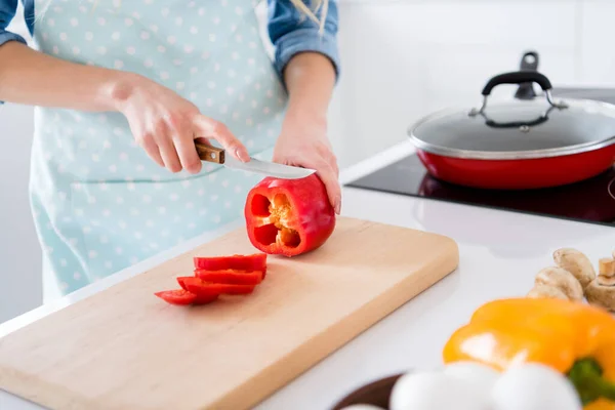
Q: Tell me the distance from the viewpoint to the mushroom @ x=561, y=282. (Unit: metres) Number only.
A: 1.141
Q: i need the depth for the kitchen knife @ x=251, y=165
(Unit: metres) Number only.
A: 1.334
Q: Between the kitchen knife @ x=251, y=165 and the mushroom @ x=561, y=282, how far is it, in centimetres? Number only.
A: 37.9
